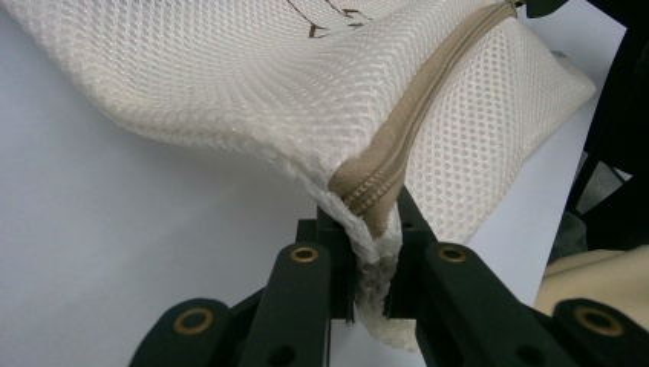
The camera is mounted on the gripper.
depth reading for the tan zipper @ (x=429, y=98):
119 mm
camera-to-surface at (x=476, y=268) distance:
62 mm
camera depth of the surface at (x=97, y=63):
103 mm
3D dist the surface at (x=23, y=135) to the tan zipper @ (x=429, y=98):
144 mm
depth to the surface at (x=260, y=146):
78 mm
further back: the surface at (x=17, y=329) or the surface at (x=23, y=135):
the surface at (x=23, y=135)
